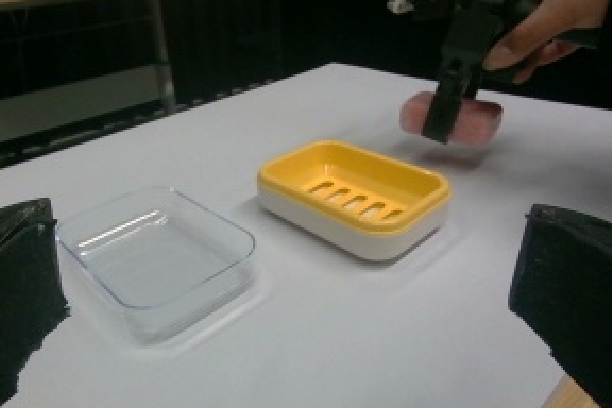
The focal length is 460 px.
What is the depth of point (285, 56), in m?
1.656
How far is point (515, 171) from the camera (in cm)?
41.1
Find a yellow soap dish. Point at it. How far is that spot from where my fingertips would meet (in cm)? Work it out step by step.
Where the fingertips would meet: at (284, 228), depth ≈ 11.2 cm
Yellow soap dish: at (360, 196), depth ≈ 37.1 cm
Forward = object depth - fingertip depth = 37.1 - 11.2 = 25.9 cm
Right of the fingertips ≈ 8.6 cm
Down from the fingertips ≈ -1.0 cm
Distance = sqrt(forward^2 + right^2 + down^2) = sqrt(25.9^2 + 8.6^2 + (-1.0)^2) = 27.3 cm
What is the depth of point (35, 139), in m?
1.988
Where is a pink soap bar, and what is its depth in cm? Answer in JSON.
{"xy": [479, 122], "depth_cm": 38.5}
